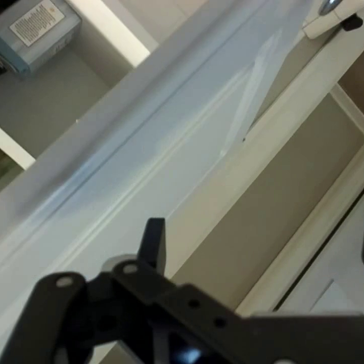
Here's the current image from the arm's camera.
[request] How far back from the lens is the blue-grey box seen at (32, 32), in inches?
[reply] Depth: 23.2 in.
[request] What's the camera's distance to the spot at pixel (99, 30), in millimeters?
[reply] I'd say 597 mm.
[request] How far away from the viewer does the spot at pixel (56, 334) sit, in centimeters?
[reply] The depth is 8.8 cm.
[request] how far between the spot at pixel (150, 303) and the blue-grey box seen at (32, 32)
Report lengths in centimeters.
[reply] The distance is about 60.2 cm.
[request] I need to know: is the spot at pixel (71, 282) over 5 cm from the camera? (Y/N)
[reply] Y
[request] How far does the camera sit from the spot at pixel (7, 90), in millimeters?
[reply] Around 747 mm.
